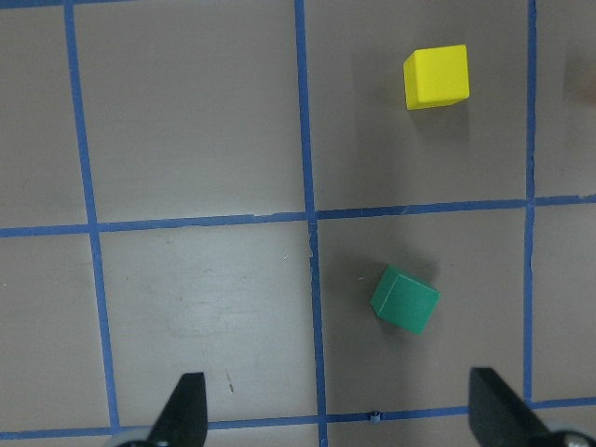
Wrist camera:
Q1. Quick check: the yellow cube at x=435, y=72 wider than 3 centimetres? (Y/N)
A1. Y

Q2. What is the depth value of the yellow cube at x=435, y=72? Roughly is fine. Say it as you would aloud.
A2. Forty-one centimetres

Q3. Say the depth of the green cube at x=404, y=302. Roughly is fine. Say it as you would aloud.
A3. Forty-four centimetres

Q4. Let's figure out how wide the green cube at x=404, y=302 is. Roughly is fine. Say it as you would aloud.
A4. Six centimetres

